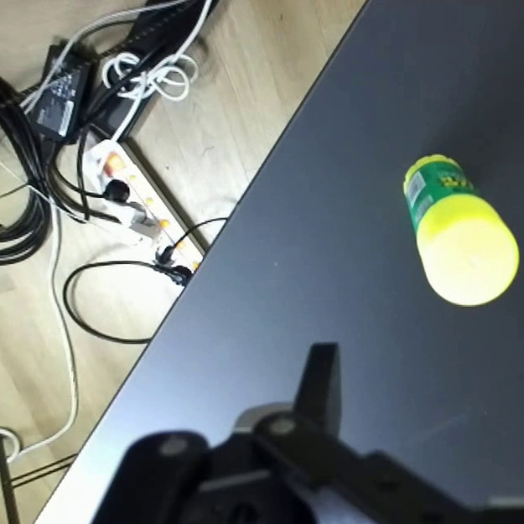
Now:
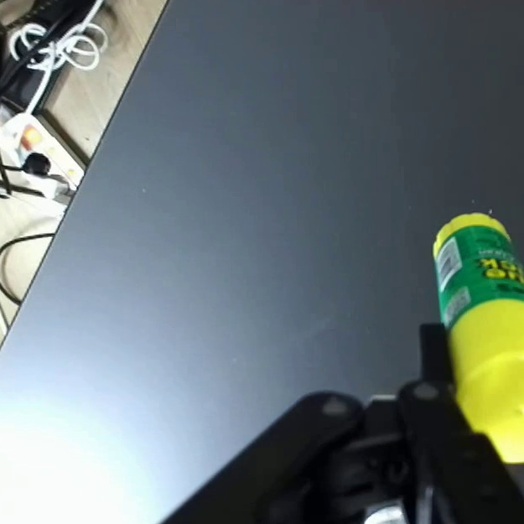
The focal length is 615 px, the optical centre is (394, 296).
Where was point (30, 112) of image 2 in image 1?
[116, 140]
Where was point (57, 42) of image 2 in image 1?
[149, 72]
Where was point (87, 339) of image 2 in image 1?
[189, 422]
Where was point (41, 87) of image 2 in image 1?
[129, 115]
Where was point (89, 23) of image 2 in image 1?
[181, 55]
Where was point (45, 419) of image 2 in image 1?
hidden
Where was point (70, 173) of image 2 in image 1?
[148, 202]
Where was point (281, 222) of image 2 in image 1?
[419, 308]
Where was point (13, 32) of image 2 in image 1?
[107, 60]
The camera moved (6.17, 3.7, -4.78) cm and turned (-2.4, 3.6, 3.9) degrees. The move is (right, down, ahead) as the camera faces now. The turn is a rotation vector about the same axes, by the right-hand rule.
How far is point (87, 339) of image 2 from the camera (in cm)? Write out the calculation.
Same point in image 1: (189, 422)
Lens distortion: small
Corrected for the turn = (189, 422) rotated by (2.4, -3.6, -3.9) degrees = (155, 413)
Disparity in y = 413 - 339 = 74 px
Pixels from centre = 413 - 296 = 117 px
Depth = (focal length × move down - pixels from centre × move ahead) / disparity = (615 × 3.7 - 117 × (-4.78)) / 74 = (2275.5 - (-559.26)) / 74 = 2834.76 / 74 = 38.3 cm
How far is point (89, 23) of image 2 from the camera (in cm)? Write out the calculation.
Same point in image 1: (181, 55)
Lens distortion: small
Corrected for the turn = (181, 55) rotated by (2.4, -3.6, -3.9) degrees = (115, 35)
Disparity in x = 115 - 89 = 26 px
Pixels from centre = 115 - 394 = -279 px
Depth = (focal length × move right - pixels from centre × move ahead) / disparity = (615 × 6.17 - (-279) × (-4.78)) / 26 = (3794.55 - 1333.62) / 26 = 2460.93 / 26 = 94.7 cm
